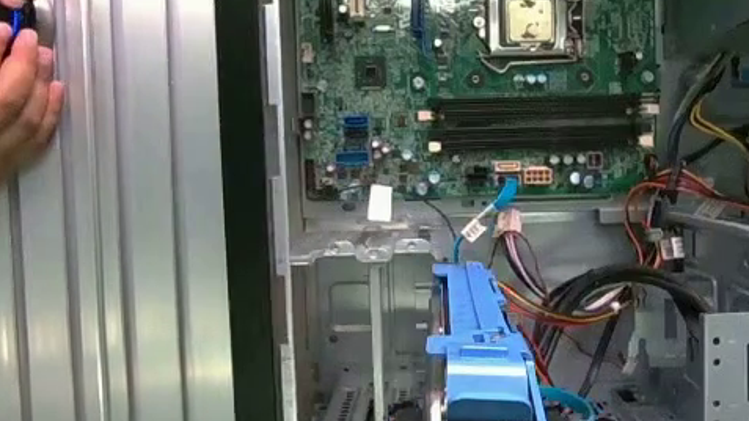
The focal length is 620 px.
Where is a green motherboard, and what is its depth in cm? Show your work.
Pixel: (478, 52)
Edge pixels: (299, 21), (654, 18)
Apparent size = √((654 - 299)² + (21 - 18)²) = 355 px
True size ≈ 24.2 cm
Depth = focal length · true size / apparent size = 620 · 24.2 / 355 = 42.3 cm
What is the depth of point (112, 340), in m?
0.447
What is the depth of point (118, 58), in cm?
43.8
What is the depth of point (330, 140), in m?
0.425
